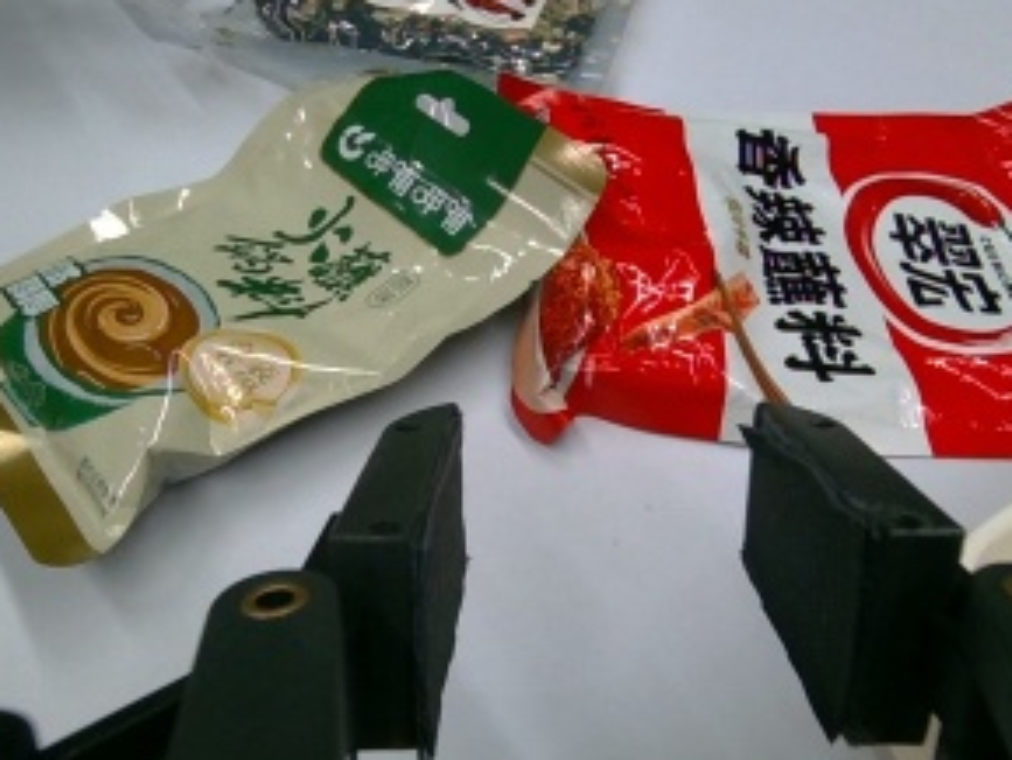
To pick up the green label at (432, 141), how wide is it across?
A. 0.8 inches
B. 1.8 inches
B
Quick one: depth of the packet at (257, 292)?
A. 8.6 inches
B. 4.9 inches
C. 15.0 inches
A
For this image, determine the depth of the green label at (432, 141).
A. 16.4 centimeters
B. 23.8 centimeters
B
